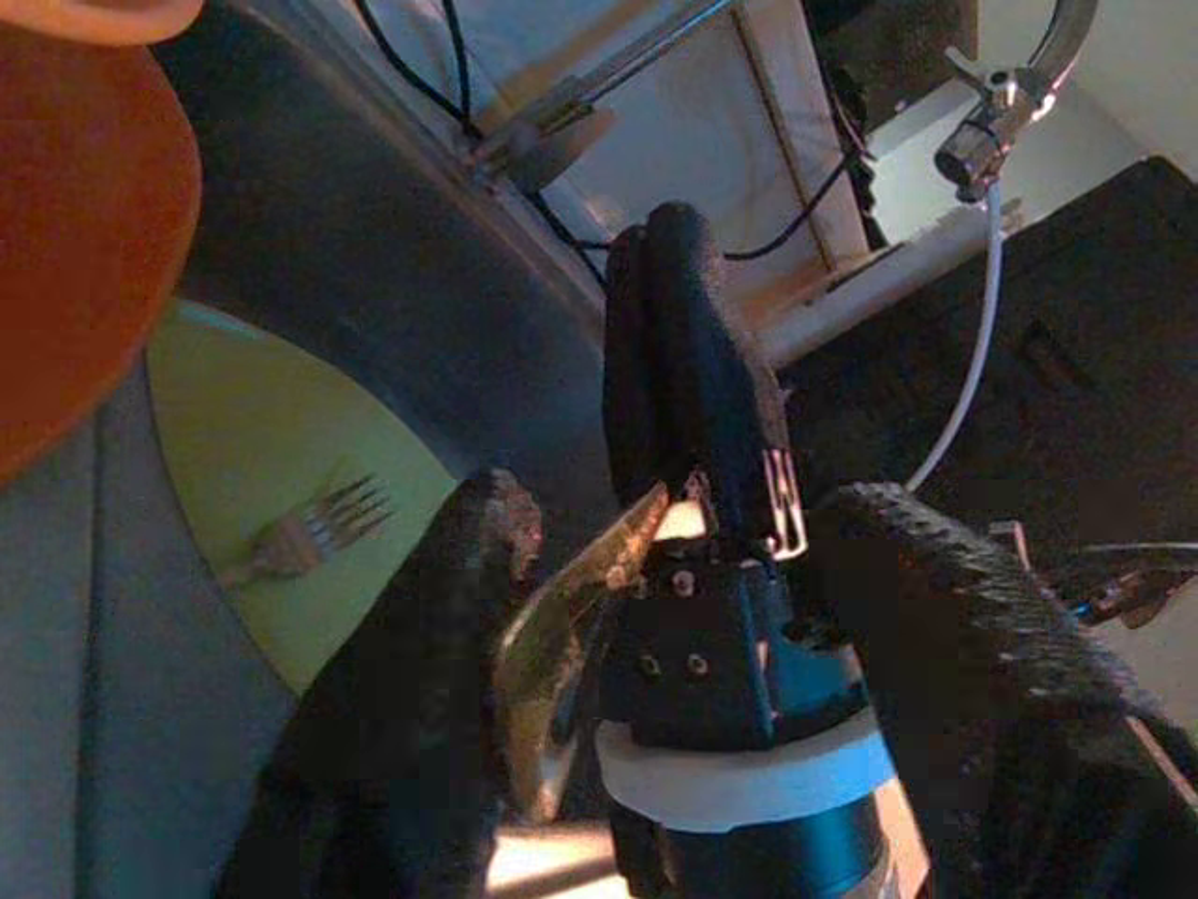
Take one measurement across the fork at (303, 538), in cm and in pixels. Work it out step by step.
Real span ≈ 2.8 cm
Endpoints: (287, 512), (320, 564)
Apparent span = √((320 - 287)² + (564 - 512)²) = 62 px
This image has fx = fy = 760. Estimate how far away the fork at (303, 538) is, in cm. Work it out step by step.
Distance = focal length · real span / apparent span = 760 · 2.8 / 62 = 34.3 cm
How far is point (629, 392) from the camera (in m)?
0.17
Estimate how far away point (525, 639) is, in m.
0.08
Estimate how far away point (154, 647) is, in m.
0.14
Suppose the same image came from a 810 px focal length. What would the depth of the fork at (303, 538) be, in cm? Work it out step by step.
Distance = focal length · real span / apparent span = 810 · 2.8 / 62 = 36.6 cm
